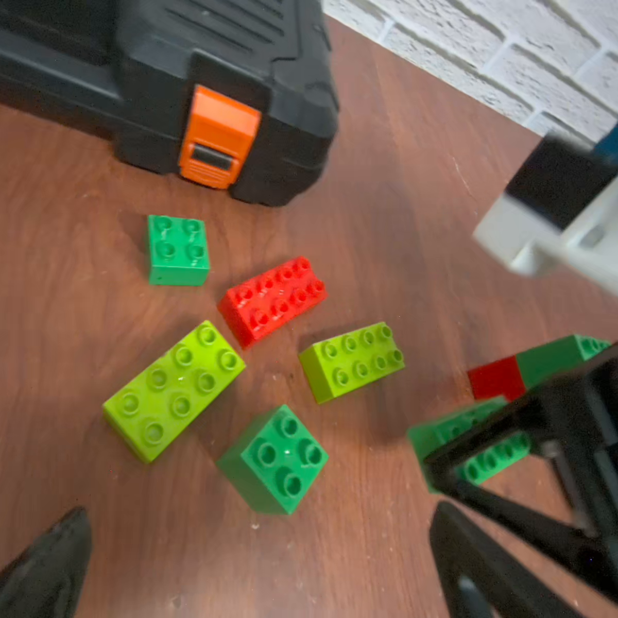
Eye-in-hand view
Which way should the camera pan to bring the lime lego brick at (150, 410) to the middle of the frame: right or left? Left.
Once the photo is flipped top to bottom, which side of the frame holds the green square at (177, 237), left or right? Left.
To bring the green square within the gripper's grasp, should the gripper travel toward the camera image's right side? No.
